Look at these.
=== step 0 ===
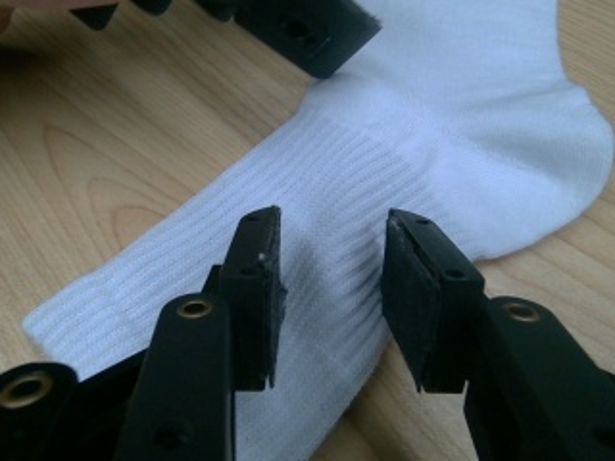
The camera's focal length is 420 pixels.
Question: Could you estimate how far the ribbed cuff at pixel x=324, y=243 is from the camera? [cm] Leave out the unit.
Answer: 10.0

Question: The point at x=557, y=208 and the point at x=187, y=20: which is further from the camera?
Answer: point at x=187, y=20

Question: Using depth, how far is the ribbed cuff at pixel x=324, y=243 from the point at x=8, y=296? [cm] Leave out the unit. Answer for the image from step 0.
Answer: 8.9

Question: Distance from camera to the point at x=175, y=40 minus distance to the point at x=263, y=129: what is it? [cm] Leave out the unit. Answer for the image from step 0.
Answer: 2.2

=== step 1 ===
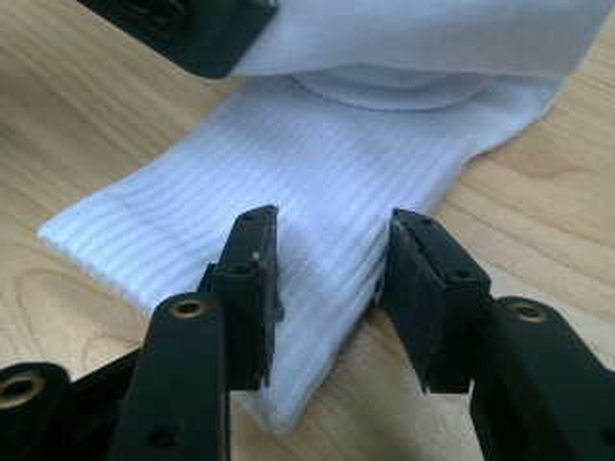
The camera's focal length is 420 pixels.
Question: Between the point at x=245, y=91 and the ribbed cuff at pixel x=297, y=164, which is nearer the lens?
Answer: ribbed cuff at pixel x=297, y=164

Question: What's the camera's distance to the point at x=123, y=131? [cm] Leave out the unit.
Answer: 13.8

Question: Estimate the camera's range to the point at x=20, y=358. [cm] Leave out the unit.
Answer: 10.3

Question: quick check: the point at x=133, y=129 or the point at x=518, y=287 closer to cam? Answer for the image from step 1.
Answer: point at x=518, y=287

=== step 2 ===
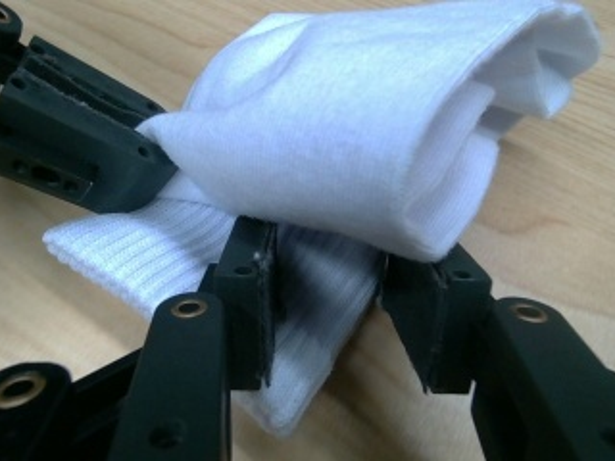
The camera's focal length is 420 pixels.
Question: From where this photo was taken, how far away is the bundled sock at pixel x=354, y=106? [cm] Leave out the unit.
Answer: 5.9

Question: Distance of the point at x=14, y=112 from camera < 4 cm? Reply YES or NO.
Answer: NO

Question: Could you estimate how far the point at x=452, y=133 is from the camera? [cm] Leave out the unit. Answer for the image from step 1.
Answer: 11.5

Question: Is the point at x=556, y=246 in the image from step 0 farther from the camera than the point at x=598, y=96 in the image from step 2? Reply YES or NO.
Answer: NO

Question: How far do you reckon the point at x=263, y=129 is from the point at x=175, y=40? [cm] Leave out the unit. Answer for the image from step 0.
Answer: 5.9

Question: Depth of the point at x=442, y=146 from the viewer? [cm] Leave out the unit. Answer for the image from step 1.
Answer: 11.1

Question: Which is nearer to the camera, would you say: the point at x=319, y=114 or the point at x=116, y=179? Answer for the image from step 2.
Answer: point at x=319, y=114

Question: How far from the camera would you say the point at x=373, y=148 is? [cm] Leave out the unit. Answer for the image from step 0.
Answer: 11.7

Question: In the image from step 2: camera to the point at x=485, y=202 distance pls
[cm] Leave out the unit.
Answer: 12.4

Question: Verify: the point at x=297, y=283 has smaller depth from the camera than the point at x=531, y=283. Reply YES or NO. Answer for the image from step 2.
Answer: YES

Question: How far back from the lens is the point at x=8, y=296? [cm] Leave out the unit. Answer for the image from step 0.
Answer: 11.3

